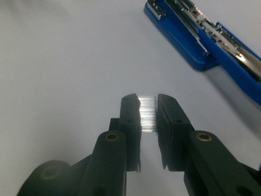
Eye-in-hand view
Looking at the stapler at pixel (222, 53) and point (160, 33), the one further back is point (160, 33).
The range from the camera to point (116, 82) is 19.0 cm.
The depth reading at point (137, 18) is 24.4 cm.
